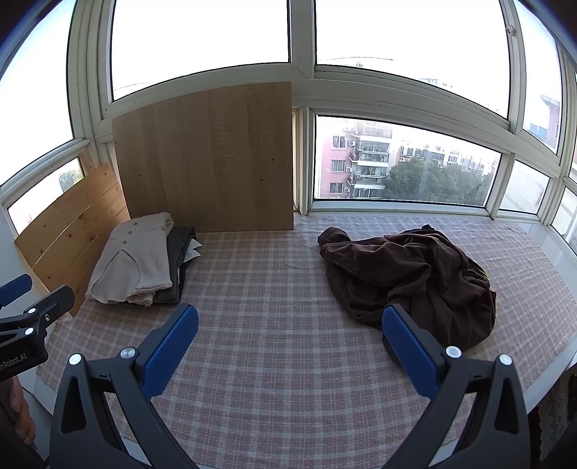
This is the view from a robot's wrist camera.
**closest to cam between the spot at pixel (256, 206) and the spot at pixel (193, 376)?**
the spot at pixel (193, 376)

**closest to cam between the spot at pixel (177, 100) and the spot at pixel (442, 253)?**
the spot at pixel (442, 253)

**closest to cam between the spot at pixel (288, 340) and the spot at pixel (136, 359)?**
the spot at pixel (136, 359)

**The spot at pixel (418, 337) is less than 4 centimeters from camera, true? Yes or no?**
no

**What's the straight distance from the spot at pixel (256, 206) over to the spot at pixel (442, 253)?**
47.4 centimeters

